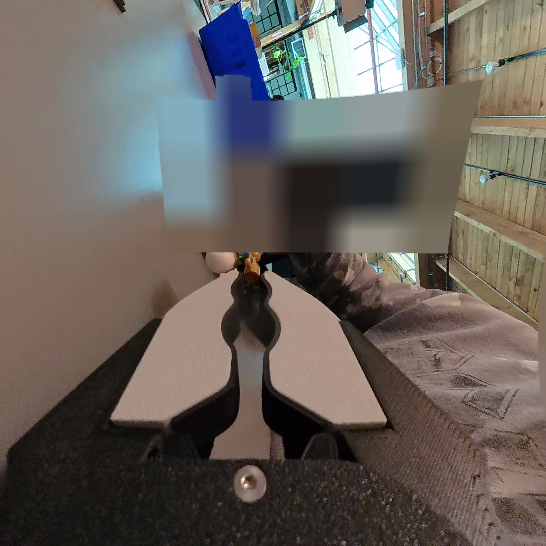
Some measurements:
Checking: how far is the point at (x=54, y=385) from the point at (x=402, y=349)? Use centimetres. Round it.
About 36 cm, straight-line.
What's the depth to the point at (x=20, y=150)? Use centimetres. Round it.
Looks like 10 cm.
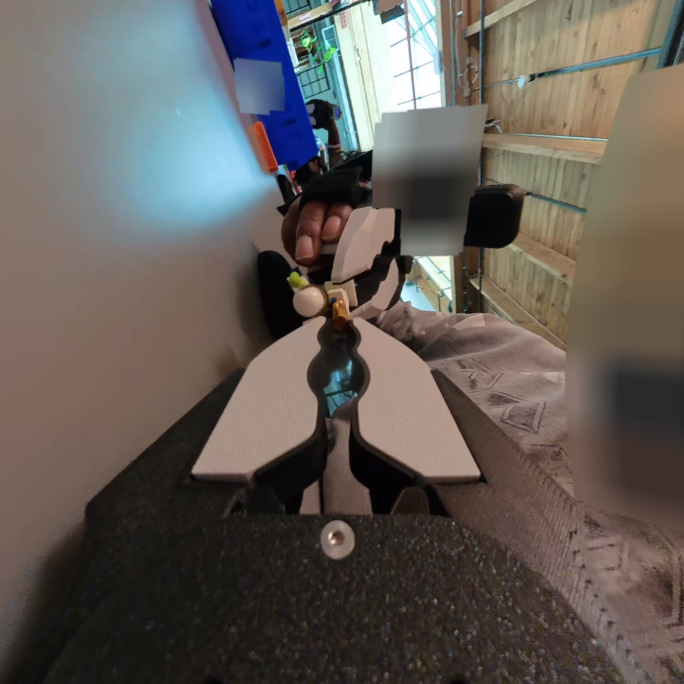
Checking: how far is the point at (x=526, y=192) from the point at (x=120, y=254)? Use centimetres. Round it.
About 499 cm, straight-line.
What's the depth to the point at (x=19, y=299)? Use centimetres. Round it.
Looks like 7 cm.
